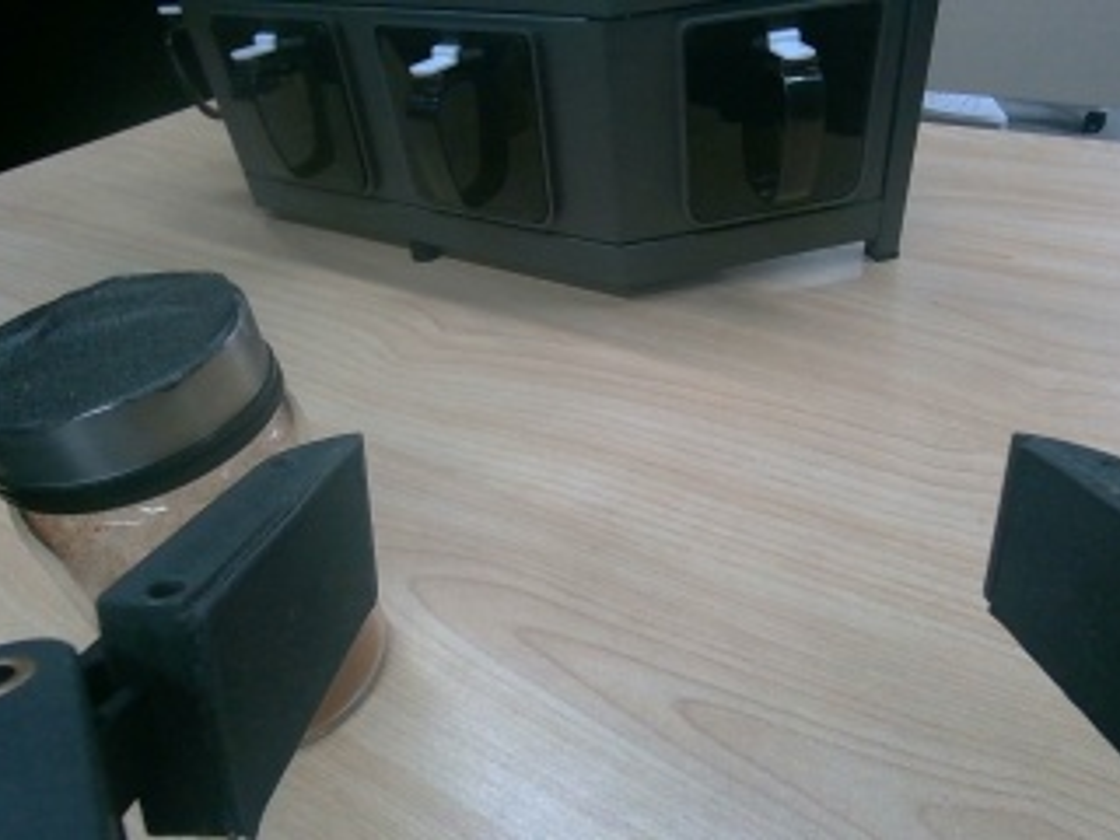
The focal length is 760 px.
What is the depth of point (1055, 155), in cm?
44.4
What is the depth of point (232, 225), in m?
0.451
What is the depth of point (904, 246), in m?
0.369
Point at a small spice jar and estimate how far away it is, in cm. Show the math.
Location: (117, 404)
Edge pixels: (7, 496), (242, 303)
Size in the image = √((242 − 7)² + (496 − 303)²) = 304 px
Actual size ≈ 5.2 cm
Distance = focal length × actual size ÷ size in the image = 760 × 5.2 ÷ 304 = 13.0 cm
